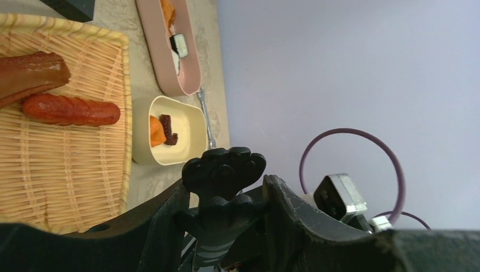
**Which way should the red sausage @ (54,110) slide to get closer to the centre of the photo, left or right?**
right

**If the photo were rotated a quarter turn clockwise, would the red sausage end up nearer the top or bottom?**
top

